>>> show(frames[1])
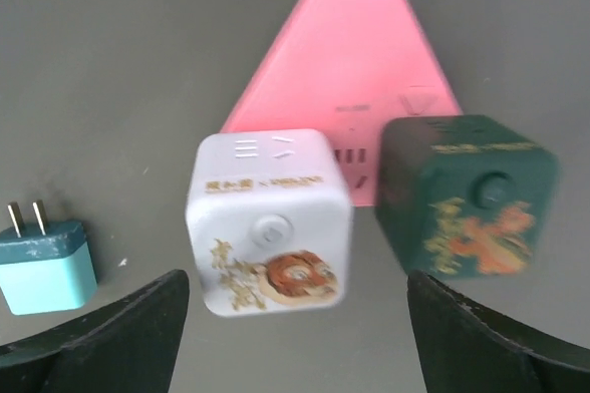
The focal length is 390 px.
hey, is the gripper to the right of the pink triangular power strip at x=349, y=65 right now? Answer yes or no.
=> No
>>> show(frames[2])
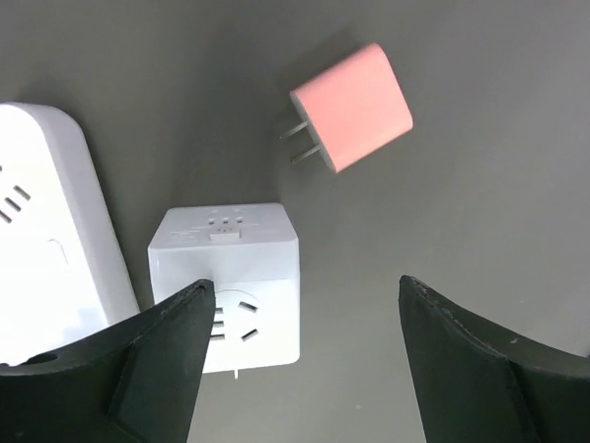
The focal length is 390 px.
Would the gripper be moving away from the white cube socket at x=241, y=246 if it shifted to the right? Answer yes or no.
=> Yes
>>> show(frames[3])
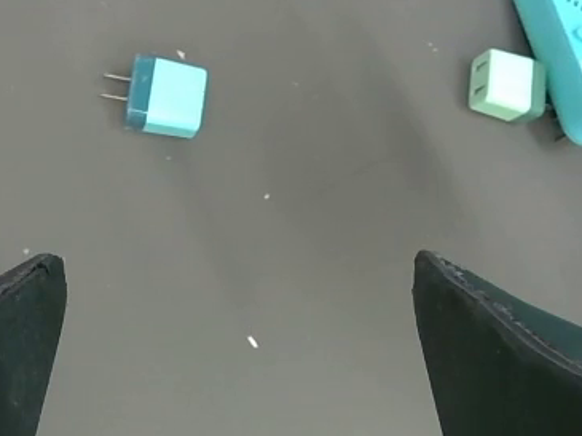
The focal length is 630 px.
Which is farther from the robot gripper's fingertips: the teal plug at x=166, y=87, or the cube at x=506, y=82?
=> cube
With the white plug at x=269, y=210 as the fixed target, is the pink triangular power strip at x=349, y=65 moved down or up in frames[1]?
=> down
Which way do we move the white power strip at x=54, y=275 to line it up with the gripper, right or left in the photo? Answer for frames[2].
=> right
